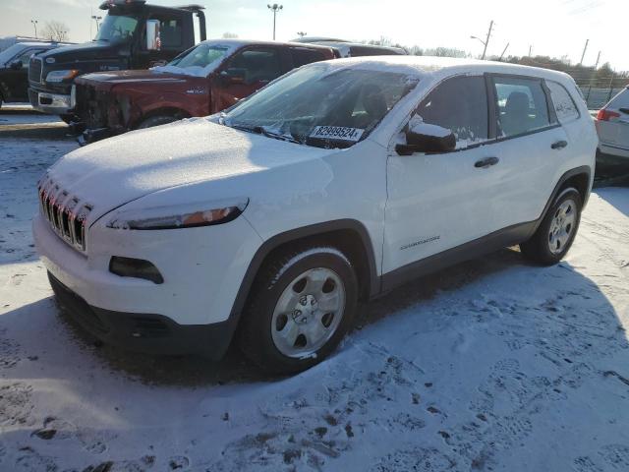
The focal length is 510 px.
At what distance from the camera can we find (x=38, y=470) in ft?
6.93

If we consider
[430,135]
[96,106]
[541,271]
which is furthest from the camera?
[96,106]

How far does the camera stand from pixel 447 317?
144 inches

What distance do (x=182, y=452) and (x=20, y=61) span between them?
13184 millimetres

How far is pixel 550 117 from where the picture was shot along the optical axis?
14.2ft

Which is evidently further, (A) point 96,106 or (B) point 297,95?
(A) point 96,106

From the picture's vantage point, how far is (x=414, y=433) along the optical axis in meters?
2.49

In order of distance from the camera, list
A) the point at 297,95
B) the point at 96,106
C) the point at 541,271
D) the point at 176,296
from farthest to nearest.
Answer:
the point at 96,106, the point at 541,271, the point at 297,95, the point at 176,296

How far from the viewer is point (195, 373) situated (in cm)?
285

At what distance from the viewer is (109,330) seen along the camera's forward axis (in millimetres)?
2461

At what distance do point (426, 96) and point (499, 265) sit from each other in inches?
83.8

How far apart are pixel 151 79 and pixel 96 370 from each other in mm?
4869

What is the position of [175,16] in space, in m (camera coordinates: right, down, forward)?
(-2.56, -4.04, 9.41)

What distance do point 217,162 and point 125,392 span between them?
1275 millimetres

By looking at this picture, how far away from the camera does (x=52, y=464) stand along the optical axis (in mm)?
2146

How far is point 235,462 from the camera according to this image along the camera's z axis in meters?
2.23

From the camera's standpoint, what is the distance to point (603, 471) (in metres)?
2.33

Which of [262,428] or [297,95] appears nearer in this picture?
[262,428]

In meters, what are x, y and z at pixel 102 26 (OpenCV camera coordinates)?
(-4.04, -4.00, 9.76)

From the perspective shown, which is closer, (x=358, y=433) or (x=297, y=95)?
(x=358, y=433)

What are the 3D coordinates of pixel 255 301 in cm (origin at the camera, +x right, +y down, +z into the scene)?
(-30, 33, 258)

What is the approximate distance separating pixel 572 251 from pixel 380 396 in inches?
136

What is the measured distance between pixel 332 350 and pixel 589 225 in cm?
442
